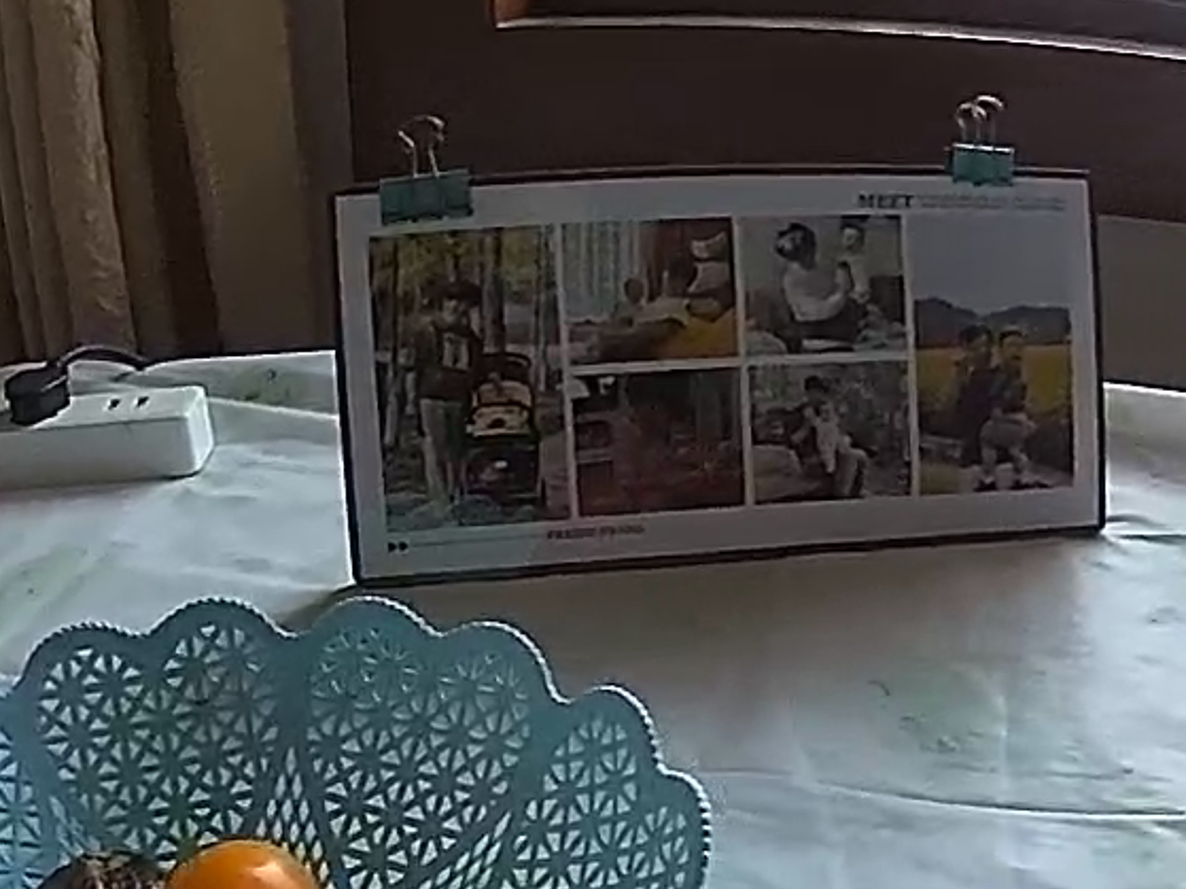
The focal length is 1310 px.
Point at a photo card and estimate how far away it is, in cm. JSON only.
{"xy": [726, 374], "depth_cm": 47.6}
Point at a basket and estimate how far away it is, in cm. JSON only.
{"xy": [408, 777], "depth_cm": 32.9}
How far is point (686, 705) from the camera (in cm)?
40.2
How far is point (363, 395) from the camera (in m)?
0.462
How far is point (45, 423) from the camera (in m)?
0.563
